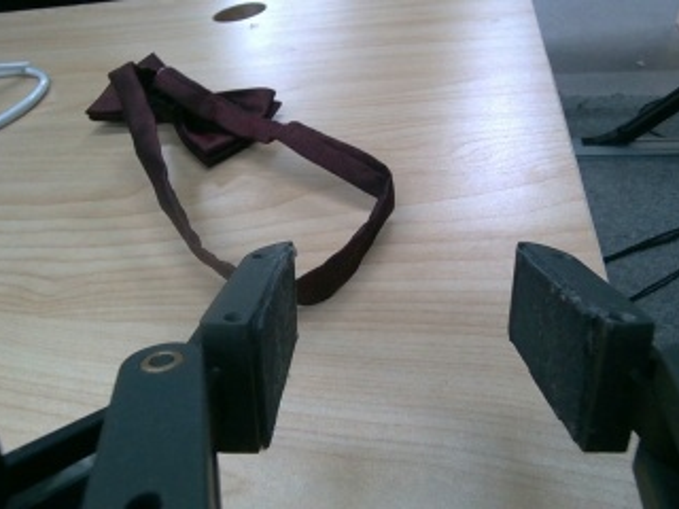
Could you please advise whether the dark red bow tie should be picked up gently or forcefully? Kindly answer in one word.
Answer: Gently
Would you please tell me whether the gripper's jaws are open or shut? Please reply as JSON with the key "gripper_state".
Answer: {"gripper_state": "open"}
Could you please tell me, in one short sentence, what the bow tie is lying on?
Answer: The bow tie is lying on a light wooden tabletop.
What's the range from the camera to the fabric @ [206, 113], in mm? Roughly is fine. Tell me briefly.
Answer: Its depth is about 246 mm.
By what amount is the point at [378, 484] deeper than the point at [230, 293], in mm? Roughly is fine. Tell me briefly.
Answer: 34 mm behind.
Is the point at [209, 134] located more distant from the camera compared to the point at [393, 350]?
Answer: Yep
